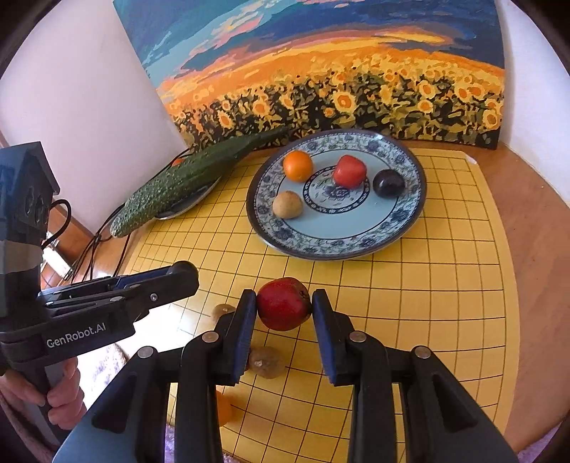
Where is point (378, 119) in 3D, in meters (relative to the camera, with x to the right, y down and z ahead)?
(0.113, -0.146, 0.222)

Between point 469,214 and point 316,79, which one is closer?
point 469,214

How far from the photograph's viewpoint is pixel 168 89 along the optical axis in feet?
0.812

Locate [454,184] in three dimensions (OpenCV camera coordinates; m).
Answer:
(0.171, -0.055, 0.169)

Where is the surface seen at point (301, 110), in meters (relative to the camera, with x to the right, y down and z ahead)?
(0.020, -0.163, 0.245)

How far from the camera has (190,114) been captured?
284 mm

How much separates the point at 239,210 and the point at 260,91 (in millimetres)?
160

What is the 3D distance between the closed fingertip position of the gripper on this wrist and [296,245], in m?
0.058

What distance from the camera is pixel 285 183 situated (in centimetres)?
23.4

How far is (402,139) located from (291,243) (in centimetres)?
20.3

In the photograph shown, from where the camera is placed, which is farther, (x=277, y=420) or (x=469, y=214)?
(x=469, y=214)

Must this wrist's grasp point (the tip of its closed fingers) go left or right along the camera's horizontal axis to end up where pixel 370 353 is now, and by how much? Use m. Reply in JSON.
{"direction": "right", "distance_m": 0.029}

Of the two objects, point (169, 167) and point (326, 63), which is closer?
point (326, 63)

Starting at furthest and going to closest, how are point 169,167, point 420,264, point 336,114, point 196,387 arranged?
1. point 169,167
2. point 336,114
3. point 420,264
4. point 196,387

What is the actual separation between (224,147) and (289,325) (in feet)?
0.759

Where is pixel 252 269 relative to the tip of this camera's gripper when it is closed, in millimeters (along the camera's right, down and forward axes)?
(-32, -9, 65)

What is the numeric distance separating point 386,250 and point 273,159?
6.46 inches

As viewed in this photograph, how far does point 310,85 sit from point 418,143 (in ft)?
0.499

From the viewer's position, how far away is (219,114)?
0.277 metres

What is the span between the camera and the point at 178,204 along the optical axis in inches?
11.03

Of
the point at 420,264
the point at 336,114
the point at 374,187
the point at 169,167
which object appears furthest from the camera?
the point at 169,167

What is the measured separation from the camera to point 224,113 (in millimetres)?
274

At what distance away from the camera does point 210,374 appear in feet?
0.198

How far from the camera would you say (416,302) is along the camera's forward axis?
13.2cm

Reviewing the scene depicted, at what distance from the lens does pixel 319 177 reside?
224 millimetres

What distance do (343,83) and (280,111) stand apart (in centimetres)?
9.2

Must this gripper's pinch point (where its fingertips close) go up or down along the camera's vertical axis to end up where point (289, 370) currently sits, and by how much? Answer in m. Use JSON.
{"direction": "down", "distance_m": 0.057}
